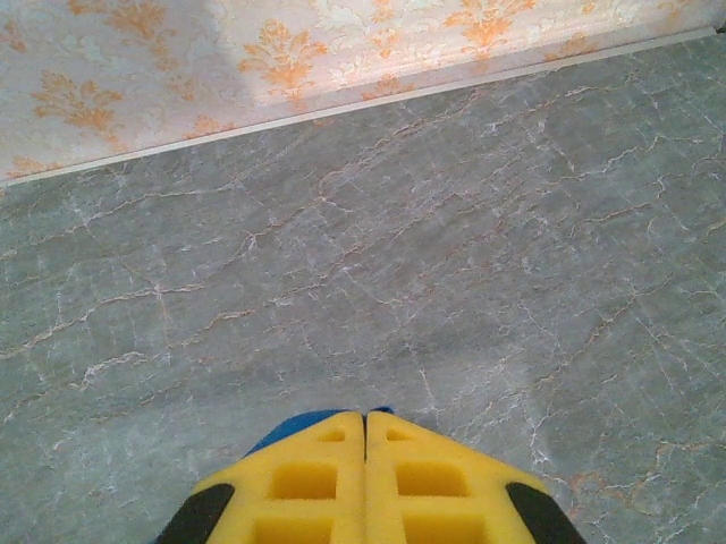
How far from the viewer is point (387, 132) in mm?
310

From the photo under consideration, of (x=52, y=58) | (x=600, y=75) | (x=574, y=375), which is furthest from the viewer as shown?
(x=600, y=75)

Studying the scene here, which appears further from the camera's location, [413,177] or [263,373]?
[413,177]

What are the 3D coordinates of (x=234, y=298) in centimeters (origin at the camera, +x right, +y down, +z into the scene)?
(-8.3, 1.9, 27.7)

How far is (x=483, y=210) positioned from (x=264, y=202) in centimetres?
14.4

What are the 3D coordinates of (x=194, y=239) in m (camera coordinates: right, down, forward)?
(-0.115, -0.019, 0.294)

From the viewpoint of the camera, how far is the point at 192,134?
327 millimetres

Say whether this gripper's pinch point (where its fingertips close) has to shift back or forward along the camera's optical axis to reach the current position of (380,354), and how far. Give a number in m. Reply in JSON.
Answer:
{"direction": "forward", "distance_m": 0.163}

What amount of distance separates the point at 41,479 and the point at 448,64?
37.1cm

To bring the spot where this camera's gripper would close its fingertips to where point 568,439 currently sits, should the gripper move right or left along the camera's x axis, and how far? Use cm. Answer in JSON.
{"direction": "right", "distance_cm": 10.5}

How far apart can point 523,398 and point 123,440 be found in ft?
0.747

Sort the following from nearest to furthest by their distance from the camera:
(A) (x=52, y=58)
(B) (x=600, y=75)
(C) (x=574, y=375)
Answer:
(C) (x=574, y=375) < (A) (x=52, y=58) < (B) (x=600, y=75)

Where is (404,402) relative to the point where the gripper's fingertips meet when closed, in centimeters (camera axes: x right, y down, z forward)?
(2.0, 4.0, 15.2)

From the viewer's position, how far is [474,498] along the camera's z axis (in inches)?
2.41

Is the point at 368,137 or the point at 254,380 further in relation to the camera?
the point at 368,137

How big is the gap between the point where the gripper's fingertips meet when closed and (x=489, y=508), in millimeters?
38

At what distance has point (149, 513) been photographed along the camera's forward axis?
23.8 cm

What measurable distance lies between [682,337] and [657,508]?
0.091 m

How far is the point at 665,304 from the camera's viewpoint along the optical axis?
25.1 centimetres

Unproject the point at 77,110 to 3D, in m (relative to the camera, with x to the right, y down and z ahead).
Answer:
(-0.200, -0.109, 0.302)

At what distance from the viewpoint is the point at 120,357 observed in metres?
0.270

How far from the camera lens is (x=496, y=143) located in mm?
298

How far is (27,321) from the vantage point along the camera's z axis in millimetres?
285

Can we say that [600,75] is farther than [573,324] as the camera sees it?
Yes

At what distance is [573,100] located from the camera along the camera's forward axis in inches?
11.98

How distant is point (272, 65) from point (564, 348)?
0.846 ft

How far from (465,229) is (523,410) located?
111mm
